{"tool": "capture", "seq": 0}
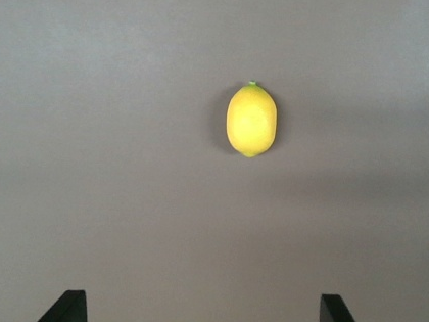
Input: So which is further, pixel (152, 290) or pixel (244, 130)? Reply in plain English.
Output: Pixel (152, 290) lies farther out.
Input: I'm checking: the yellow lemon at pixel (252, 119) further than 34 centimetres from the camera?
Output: yes
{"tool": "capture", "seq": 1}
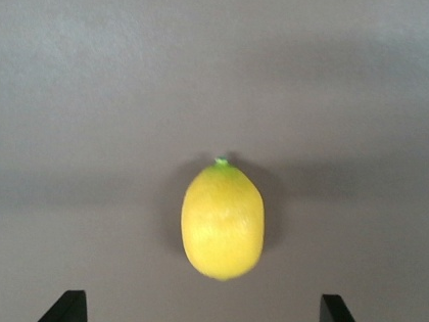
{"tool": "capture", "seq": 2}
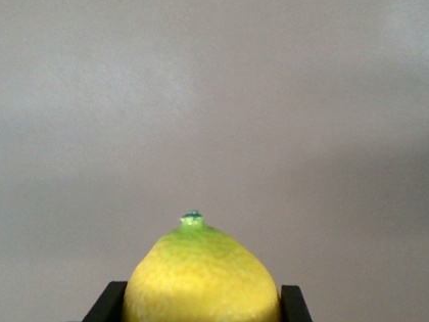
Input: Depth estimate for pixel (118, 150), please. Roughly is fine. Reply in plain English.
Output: Roughly 41 centimetres from the viewpoint.
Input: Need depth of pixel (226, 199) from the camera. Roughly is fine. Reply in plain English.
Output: About 40 centimetres from the camera.
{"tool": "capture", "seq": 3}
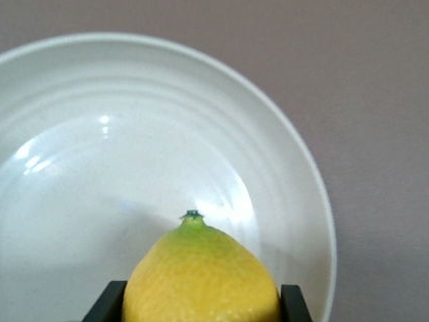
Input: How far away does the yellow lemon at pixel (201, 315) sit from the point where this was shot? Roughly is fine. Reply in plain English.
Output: 13 centimetres.
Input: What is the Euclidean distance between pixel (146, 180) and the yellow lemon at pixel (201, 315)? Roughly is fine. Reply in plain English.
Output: Just about 8 centimetres.
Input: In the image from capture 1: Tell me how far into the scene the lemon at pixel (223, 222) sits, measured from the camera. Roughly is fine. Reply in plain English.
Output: About 27 centimetres from the camera.
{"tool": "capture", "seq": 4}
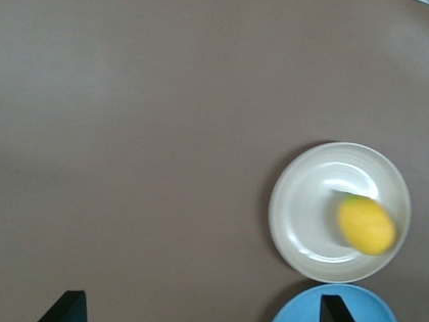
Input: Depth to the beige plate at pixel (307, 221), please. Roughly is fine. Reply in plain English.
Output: It's roughly 55 centimetres from the lens.
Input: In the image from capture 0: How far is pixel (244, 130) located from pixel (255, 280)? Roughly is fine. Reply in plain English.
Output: Somewhere around 24 centimetres.
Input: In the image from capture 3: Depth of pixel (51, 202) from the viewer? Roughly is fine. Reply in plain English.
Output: That's 18 centimetres.
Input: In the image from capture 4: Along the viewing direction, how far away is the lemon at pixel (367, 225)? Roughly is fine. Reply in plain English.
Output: Around 50 centimetres.
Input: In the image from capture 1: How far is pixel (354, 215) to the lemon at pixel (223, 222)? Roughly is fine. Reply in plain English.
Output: My estimate is 13 centimetres.
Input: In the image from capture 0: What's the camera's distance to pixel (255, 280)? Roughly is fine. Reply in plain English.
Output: About 58 centimetres.
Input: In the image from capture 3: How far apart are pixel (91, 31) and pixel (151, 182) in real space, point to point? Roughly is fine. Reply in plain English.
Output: Estimated: 8 centimetres.
